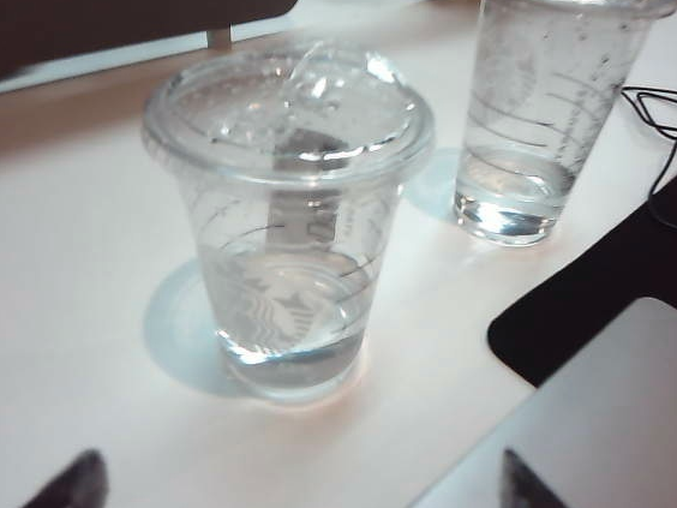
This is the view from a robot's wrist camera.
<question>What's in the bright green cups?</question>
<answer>They're clear, with clear liquid inside.</answer>
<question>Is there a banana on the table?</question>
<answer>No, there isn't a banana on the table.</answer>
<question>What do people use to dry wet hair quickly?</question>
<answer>A hair dryer</answer>
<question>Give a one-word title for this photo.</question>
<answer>Refreshments</answer>
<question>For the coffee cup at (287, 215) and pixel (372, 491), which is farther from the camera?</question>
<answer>pixel (372, 491)</answer>
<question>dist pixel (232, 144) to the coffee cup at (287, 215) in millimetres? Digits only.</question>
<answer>27</answer>
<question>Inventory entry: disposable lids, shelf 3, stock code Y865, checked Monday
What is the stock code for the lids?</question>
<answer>The stock code for the lids is Y865.</answer>
